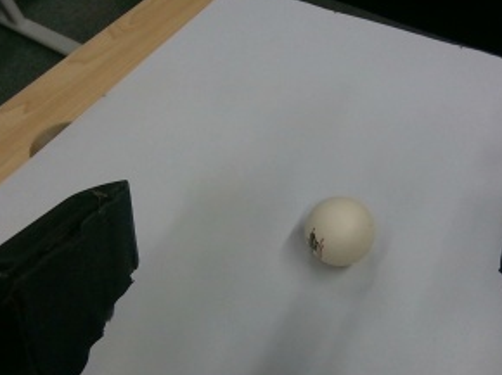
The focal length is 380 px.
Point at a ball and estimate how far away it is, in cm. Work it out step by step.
Position in the image: (336, 230)
Edge pixels: (303, 232), (374, 232)
Apparent size = 374 - 303 = 71 px
True size: about 4.0 cm
Distance = focal length * true size / apparent size = 380 * 4.0 / 71 = 21.4 cm
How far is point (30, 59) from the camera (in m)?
1.344
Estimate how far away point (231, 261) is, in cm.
23.1
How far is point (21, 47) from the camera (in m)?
1.383
